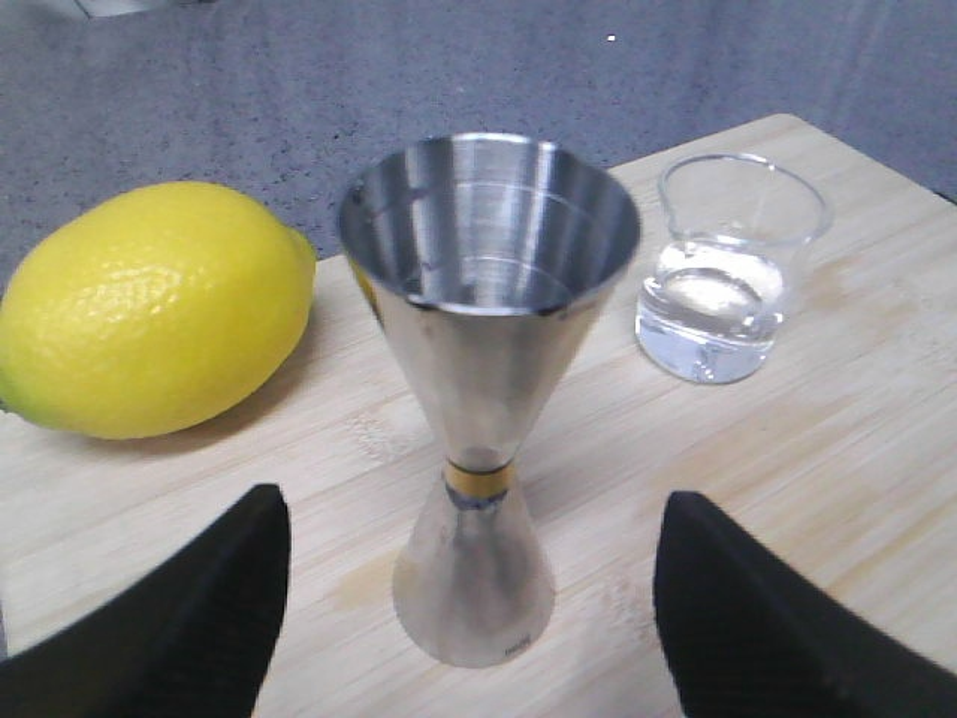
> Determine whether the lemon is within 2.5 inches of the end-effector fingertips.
nope
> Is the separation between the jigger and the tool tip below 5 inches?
yep
